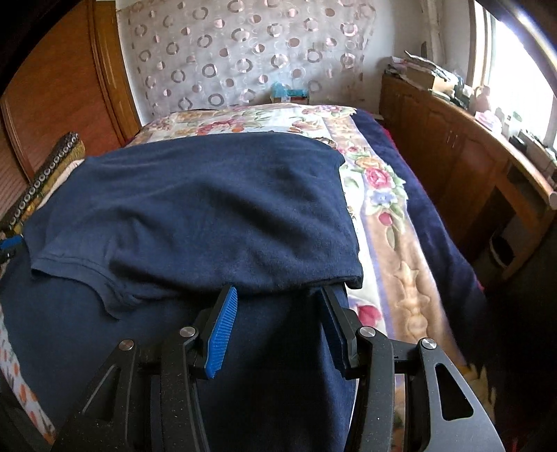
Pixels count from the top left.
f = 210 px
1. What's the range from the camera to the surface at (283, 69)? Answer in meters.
1.47 m.
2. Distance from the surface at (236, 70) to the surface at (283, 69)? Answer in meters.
0.41 m.
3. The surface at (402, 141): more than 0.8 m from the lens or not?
Yes.
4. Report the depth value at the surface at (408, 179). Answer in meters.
0.66 m.
